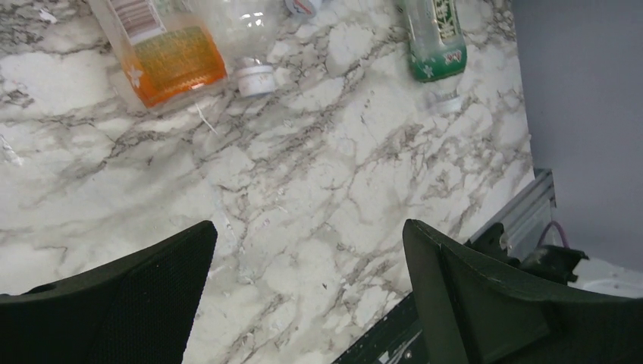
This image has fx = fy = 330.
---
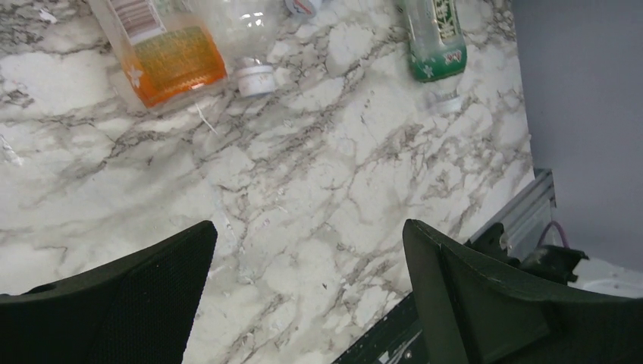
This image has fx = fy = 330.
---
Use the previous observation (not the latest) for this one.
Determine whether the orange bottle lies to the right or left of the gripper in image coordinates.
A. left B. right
A.
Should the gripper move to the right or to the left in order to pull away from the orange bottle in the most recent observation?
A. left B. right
B.
